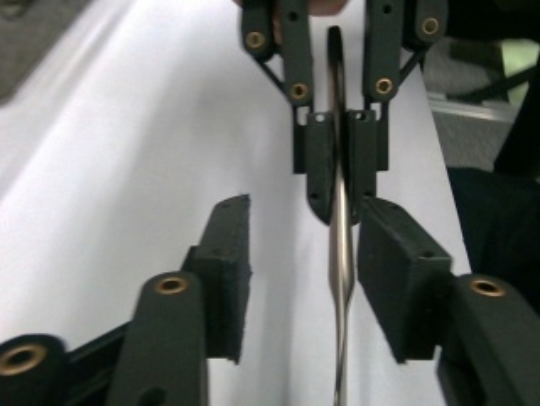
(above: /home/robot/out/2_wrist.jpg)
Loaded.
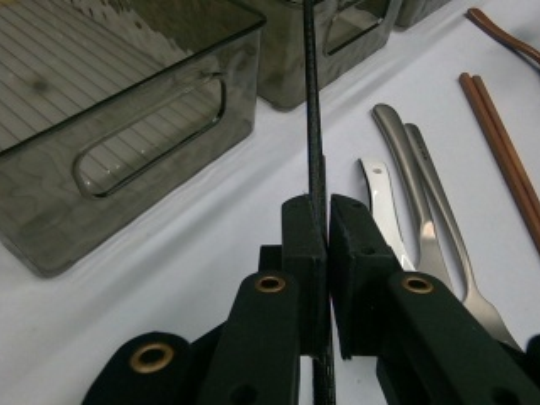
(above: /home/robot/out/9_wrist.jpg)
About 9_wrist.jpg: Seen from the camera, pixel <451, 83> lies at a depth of 0.30 m.
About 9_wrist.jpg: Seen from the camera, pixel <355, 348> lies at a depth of 0.08 m.
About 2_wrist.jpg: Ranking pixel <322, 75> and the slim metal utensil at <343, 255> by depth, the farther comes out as pixel <322, 75>.
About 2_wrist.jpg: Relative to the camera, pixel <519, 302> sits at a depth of 0.06 m.
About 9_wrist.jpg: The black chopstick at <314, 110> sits 0.14 m from the camera.
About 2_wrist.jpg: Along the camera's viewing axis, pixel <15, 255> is 0.16 m out.
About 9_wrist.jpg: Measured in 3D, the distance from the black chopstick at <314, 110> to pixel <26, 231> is 0.12 m.
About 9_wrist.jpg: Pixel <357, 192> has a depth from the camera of 0.22 m.
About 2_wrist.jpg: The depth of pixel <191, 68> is 0.25 m.
